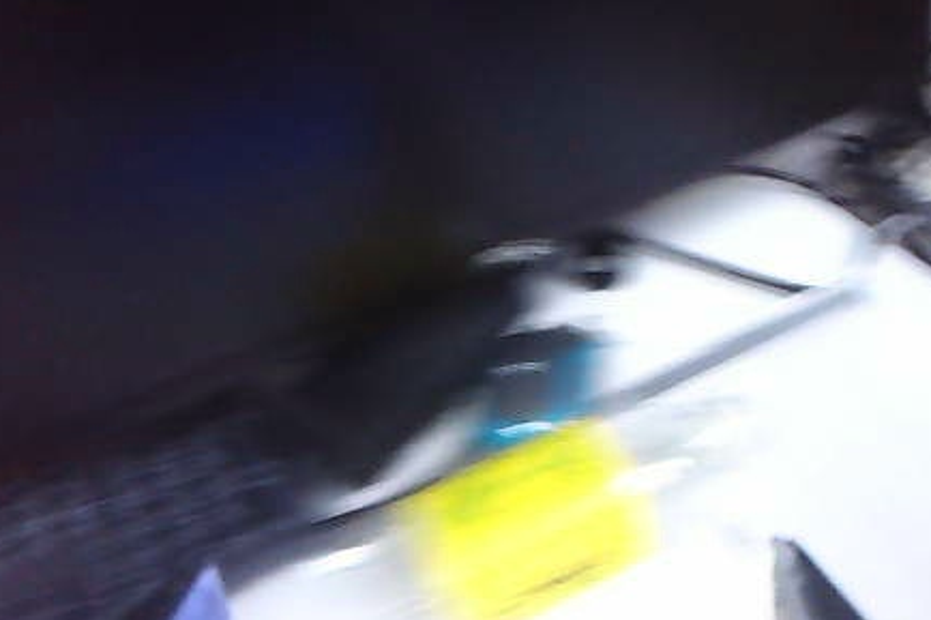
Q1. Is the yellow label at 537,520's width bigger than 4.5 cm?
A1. Yes

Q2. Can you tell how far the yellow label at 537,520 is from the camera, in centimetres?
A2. Looking through the camera, the yellow label at 537,520 is about 38.2 cm away.

